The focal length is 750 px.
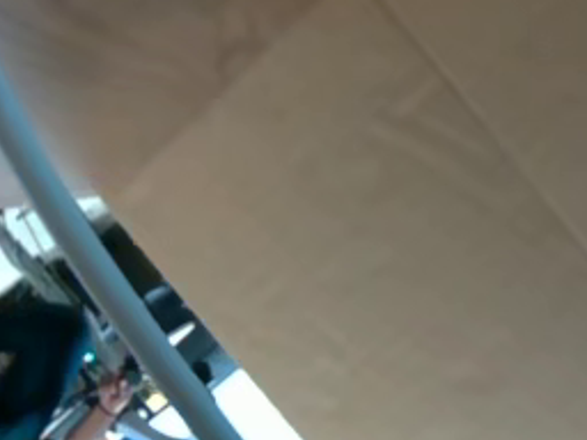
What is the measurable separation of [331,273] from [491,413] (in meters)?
0.245

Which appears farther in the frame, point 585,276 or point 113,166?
point 113,166

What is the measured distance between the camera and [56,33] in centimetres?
54.3

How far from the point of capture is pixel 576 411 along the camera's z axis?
0.790 metres

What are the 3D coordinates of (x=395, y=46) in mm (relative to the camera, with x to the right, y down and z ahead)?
(113, -186, 823)

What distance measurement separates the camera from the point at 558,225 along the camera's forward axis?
2.563 feet

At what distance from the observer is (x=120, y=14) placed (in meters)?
0.583

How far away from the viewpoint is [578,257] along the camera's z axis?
777 millimetres

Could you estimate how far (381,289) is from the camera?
33.48 inches

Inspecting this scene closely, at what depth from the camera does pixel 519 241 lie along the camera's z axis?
79.6cm

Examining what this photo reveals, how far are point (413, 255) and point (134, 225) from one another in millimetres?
349

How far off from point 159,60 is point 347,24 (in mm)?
239

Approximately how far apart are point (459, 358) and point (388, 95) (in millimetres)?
305

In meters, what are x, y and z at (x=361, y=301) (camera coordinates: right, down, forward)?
(0.080, 0.095, 0.859)

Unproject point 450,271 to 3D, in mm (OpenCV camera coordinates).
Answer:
(177, 58, 823)

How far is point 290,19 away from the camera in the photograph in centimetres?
84.0

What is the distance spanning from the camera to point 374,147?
0.839 meters

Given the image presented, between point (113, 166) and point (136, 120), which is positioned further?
point (113, 166)

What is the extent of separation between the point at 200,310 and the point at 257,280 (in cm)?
8.6

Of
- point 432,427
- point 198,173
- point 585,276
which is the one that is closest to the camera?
point 585,276

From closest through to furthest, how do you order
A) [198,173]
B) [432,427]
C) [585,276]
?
[585,276] < [432,427] < [198,173]

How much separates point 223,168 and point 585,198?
1.351 feet

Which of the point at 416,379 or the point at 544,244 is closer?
the point at 544,244
